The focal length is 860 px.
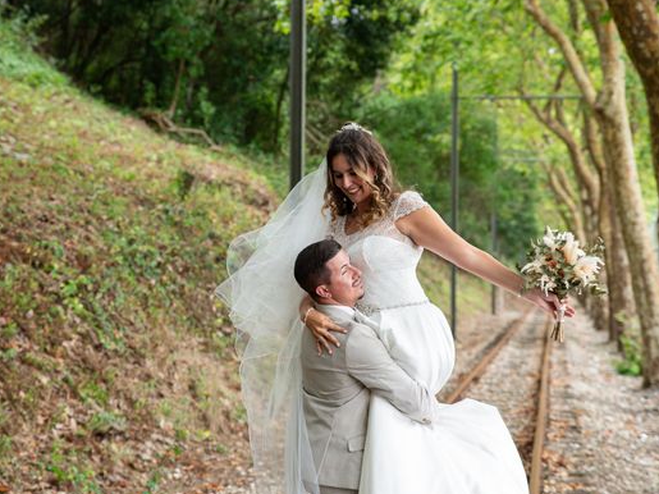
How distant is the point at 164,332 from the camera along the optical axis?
424 inches

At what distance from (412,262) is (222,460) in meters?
5.42

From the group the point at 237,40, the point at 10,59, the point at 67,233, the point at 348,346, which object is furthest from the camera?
the point at 237,40

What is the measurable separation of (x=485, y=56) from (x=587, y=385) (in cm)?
1088

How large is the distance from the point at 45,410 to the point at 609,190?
17771mm

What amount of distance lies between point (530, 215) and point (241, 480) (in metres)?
49.0

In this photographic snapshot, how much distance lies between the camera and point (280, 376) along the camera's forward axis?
4287 millimetres

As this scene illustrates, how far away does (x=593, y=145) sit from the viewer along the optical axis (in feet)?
72.9

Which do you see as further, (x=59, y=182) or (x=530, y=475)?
(x=59, y=182)

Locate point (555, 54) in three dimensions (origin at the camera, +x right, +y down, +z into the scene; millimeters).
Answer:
(6254, -5319, 23948)

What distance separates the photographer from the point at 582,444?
10763mm

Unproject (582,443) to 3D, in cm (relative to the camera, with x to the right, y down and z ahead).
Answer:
(316, 245, 1083)

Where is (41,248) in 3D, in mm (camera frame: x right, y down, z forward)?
(-3274, 22, 9788)

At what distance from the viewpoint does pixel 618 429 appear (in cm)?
1183

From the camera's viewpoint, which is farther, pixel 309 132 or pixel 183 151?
pixel 309 132

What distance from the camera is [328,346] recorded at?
11.5ft

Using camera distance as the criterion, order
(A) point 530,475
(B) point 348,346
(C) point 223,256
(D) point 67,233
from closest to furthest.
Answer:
(B) point 348,346 < (A) point 530,475 < (D) point 67,233 < (C) point 223,256

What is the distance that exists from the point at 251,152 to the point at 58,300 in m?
14.6

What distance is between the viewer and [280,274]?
4.23 metres

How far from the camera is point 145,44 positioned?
23166mm

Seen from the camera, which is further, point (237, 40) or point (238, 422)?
point (237, 40)

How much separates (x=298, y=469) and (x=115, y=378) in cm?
570

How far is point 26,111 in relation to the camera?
50.0 feet
